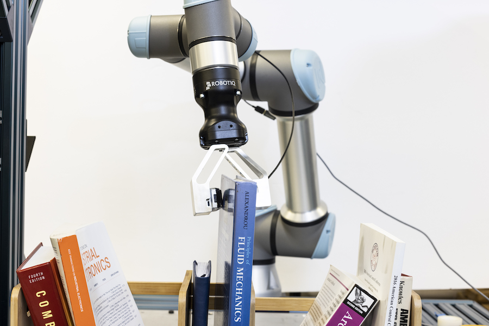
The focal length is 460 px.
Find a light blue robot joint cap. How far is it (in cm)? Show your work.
Position in the image: (308, 73)
Edges: (298, 49), (319, 101)
Size in the image = sqrt((319 - 298)^2 + (101 - 49)^2) = 56 px
Actual size: about 13.4 cm
Depth = focal length * actual size / size in the image = 460 * 13.4 / 56 = 110.1 cm
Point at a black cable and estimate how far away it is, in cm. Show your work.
Position in the image: (293, 112)
Edges: (273, 174), (278, 67)
Size in the image = sqrt((278 - 273)^2 + (174 - 67)^2) = 107 px
Actual size: about 22.6 cm
Depth = focal length * actual size / size in the image = 460 * 22.6 / 107 = 97.2 cm
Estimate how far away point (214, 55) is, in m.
0.741
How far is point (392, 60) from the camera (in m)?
1.535
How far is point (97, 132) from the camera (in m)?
1.472
